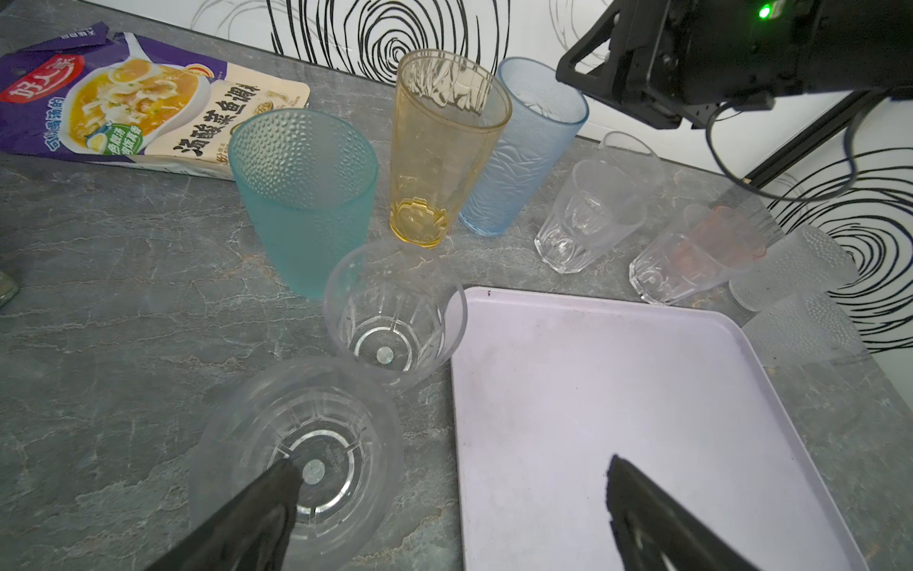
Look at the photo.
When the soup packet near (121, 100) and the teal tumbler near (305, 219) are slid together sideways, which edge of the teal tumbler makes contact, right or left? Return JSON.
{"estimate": "left"}

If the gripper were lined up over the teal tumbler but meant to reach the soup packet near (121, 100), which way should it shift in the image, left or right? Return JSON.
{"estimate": "left"}

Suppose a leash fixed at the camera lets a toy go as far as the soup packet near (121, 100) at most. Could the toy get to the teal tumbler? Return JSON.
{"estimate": "yes"}

